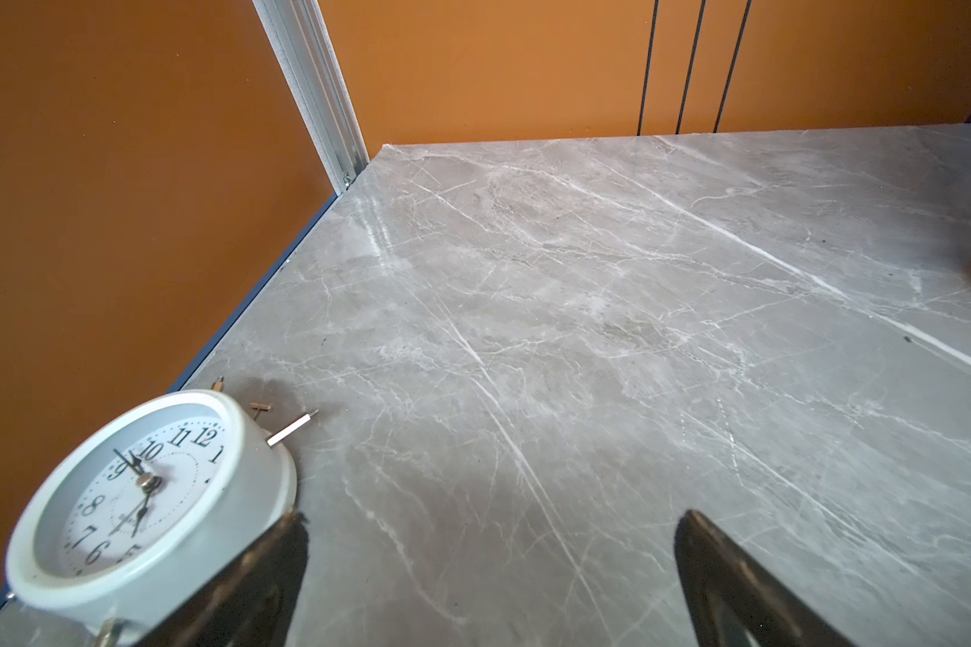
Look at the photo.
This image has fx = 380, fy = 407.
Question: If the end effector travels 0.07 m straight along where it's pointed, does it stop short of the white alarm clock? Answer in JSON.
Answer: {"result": false}

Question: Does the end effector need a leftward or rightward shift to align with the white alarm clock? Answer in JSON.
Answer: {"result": "left"}

